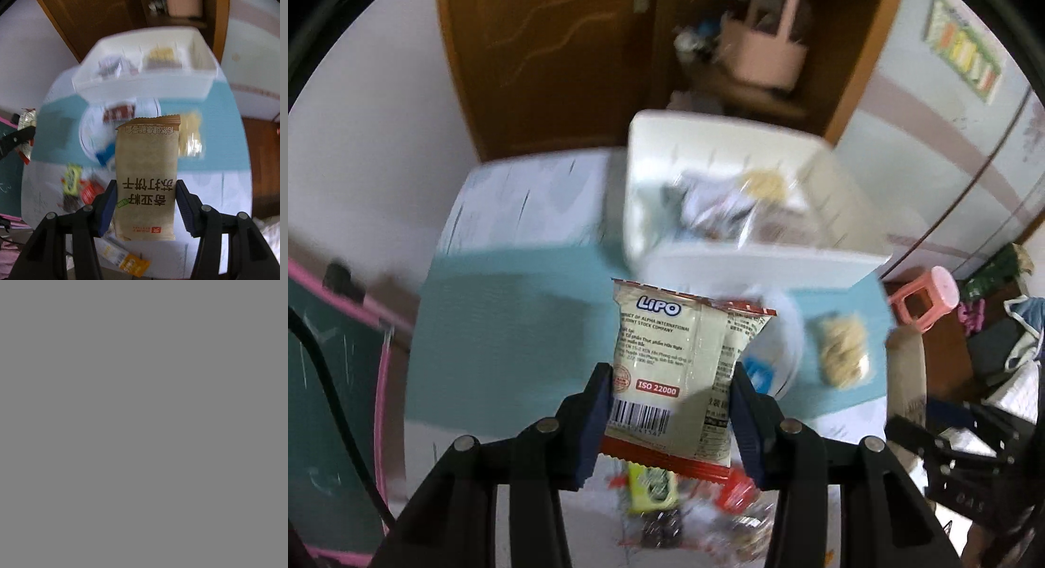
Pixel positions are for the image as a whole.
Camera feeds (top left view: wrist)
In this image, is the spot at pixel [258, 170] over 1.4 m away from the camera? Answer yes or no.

no

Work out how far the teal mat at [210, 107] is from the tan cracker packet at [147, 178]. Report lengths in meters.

0.233

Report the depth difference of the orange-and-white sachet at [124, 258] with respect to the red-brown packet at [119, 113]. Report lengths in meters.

-0.110

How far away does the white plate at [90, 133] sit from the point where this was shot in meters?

0.303

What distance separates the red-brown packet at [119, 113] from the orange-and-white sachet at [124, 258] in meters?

0.305

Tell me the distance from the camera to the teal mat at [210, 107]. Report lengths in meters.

0.254

